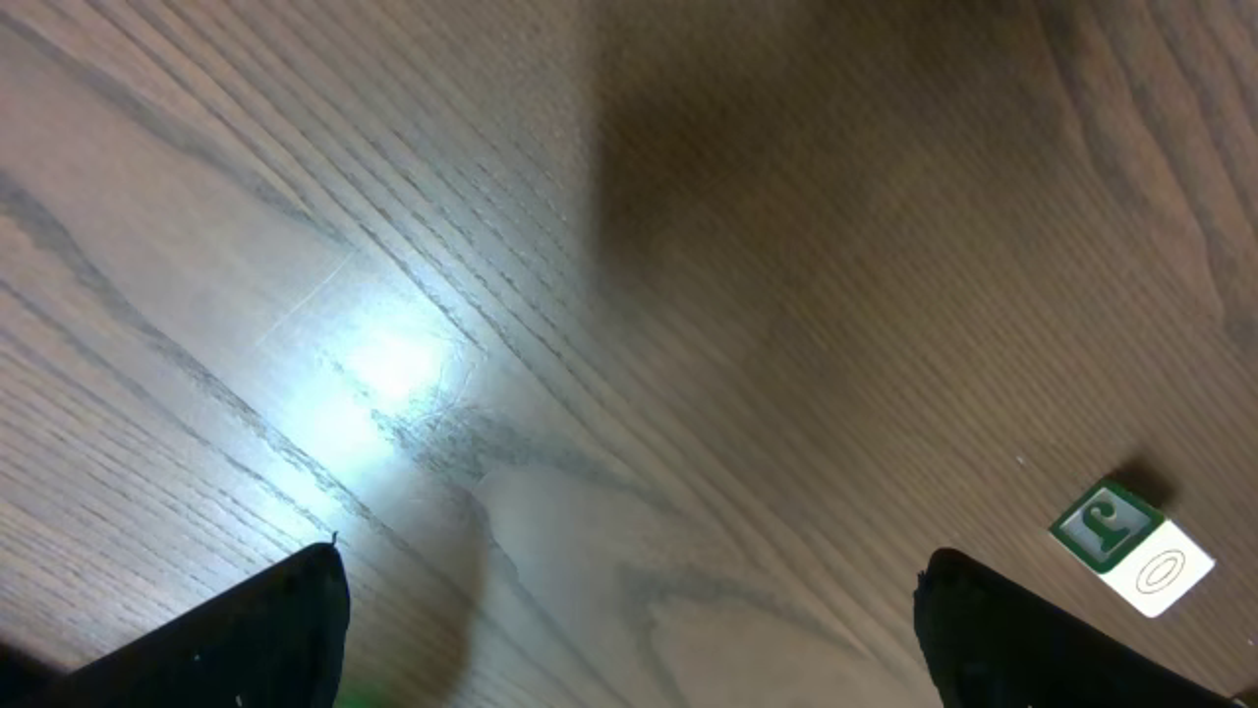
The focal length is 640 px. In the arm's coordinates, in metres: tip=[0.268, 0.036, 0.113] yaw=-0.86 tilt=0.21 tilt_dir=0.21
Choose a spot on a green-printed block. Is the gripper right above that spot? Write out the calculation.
Green-printed block: at (1127, 547)
Spot straight below the gripper: (594, 354)
Offset right in the image ≈ 0.188 m
Offset up in the image ≈ -0.067 m
Image right, in the arm's axes = (cos(yaw), sin(yaw)) = (cos(-0.86), sin(-0.86)) = (0.652, -0.758)
Image up, in the arm's axes = (-sin(yaw), cos(yaw)) = (0.758, 0.652)
Move = offset right × image right + offset up × image up = 0.188 × (0.652, -0.758) + (-0.067) × (0.758, 0.652) = (0.072, -0.186) m
New position = tip + move = (0.268, 0.036) + (0.072, -0.186) = (0.340, -0.150) m
Length of the move = √(0.072² + (-0.186)²) = 0.199 m
Lined up (within 0.02 m)? 0.199 ≥ 0.02, so no
